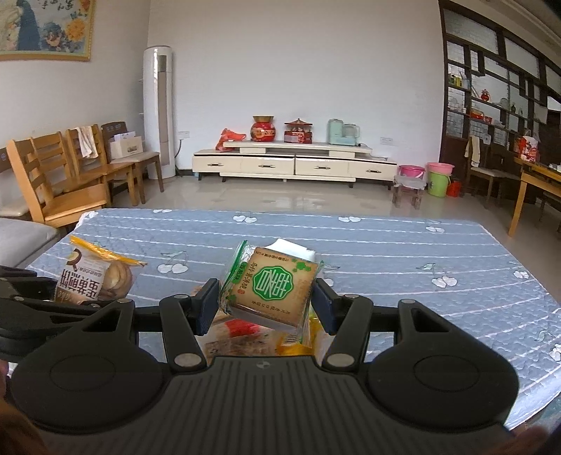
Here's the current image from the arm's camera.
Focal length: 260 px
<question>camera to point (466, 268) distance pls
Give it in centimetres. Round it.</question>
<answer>45 cm</answer>
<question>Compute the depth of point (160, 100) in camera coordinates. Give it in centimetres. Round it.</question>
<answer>240 cm</answer>
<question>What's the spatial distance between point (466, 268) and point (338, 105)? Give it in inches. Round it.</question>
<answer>98 in</answer>
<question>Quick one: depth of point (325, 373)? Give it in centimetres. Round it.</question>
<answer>5 cm</answer>
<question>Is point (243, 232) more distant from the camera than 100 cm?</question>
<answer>no</answer>
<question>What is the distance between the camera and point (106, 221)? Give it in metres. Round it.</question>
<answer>0.66 m</answer>
